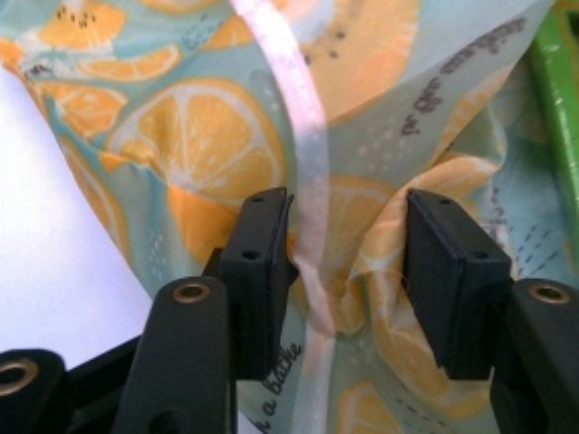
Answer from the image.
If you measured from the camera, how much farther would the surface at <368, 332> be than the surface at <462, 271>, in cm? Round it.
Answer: 2
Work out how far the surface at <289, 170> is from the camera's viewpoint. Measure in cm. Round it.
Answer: 10
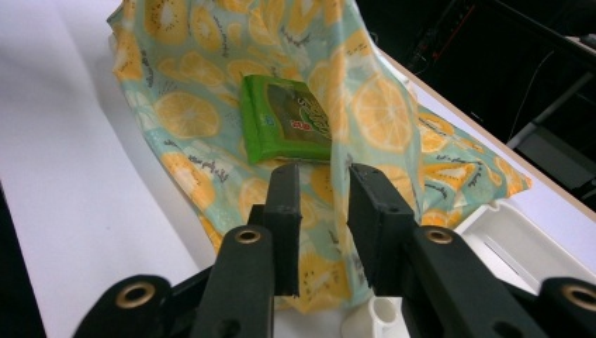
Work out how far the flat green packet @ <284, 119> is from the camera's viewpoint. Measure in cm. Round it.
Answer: 25
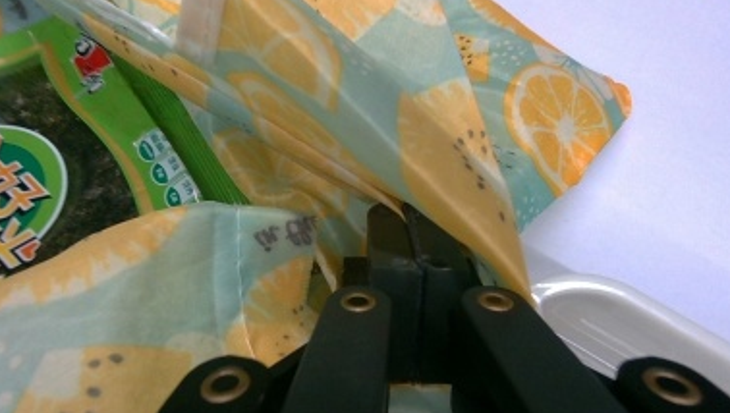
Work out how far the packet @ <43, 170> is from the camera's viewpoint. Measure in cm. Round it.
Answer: 13
